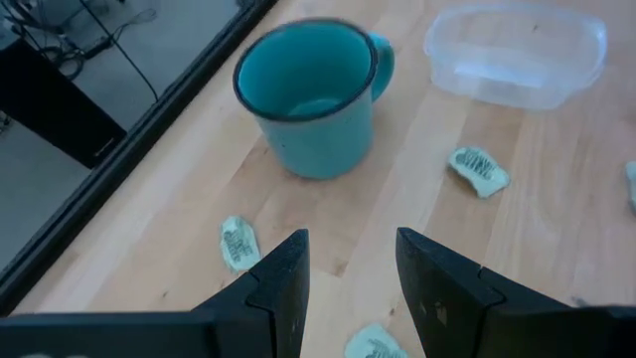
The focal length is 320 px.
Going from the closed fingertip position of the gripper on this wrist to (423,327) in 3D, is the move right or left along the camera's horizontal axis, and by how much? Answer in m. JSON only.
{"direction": "right", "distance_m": 0.017}

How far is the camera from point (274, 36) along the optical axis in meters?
0.273

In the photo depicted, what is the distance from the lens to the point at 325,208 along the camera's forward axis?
0.944 feet

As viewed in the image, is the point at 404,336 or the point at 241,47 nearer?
the point at 404,336

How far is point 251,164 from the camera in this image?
326 millimetres

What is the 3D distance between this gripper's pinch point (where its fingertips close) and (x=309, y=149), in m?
0.153

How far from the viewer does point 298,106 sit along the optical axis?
33.0 cm

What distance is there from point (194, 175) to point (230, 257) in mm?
103

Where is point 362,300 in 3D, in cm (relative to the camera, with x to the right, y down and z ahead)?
(3.1, 9.0, 24.3)

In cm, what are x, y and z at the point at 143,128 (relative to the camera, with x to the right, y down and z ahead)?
(-19.5, -5.9, 35.2)

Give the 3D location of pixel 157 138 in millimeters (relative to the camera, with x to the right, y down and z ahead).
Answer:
(-184, -49, 361)

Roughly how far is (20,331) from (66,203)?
353mm

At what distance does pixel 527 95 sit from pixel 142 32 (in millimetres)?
2391

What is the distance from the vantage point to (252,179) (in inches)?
12.44

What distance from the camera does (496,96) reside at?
314 mm

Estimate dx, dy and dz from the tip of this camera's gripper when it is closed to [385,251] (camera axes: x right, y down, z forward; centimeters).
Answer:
(4.2, 3.6, 15.1)

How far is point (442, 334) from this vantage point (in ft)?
0.244

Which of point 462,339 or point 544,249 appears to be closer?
point 462,339

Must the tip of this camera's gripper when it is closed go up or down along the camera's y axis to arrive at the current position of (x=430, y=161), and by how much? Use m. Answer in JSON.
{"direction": "up", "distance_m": 0.038}

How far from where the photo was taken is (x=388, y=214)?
10.87 inches

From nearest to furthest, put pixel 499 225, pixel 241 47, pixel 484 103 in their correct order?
1. pixel 499 225
2. pixel 484 103
3. pixel 241 47

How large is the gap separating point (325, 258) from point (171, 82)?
1.802 m

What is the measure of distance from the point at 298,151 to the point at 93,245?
221 millimetres

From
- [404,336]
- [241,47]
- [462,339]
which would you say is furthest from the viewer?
[241,47]

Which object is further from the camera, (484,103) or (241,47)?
(241,47)

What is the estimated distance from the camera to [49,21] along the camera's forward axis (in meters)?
2.044

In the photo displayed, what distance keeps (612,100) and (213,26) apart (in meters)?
2.123
